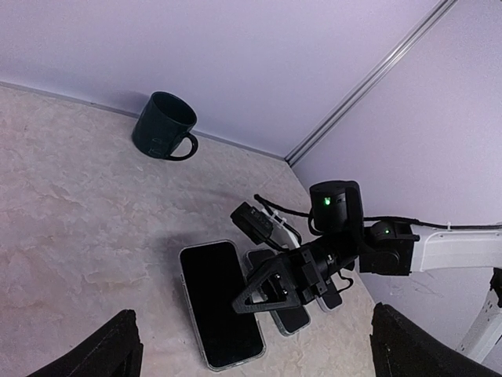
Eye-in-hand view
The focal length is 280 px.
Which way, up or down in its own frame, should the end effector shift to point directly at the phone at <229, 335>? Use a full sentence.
In the gripper's frame, pointing straight at the phone at <229, 335> requires the gripper to move down.

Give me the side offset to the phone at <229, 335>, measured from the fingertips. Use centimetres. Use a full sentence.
With respect to the gripper tips, the lateral displacement of the phone at <229, 335> is 2.6 cm to the left.

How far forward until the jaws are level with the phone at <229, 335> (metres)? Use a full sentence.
Measured along the approach axis, the fingertips are short of the phone at <229, 335> by 0.120 m.

